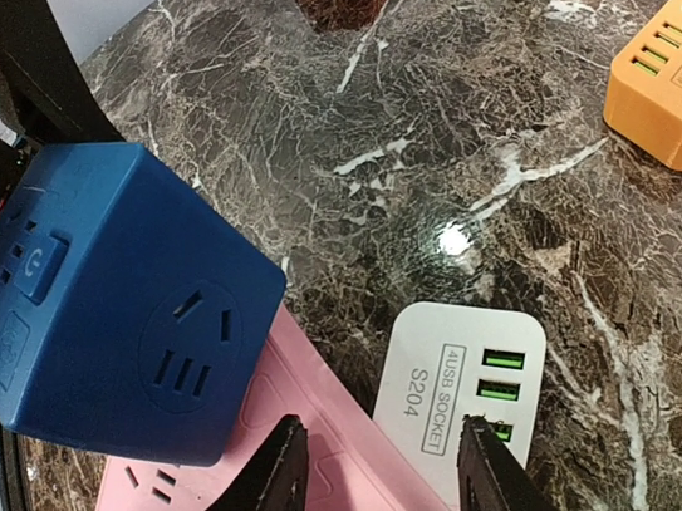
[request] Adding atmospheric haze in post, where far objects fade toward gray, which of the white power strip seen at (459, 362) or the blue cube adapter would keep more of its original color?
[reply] the blue cube adapter
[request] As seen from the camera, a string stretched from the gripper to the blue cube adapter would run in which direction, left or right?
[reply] left
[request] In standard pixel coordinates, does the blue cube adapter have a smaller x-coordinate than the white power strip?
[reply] yes
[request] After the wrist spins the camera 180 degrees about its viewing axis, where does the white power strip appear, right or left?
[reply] left
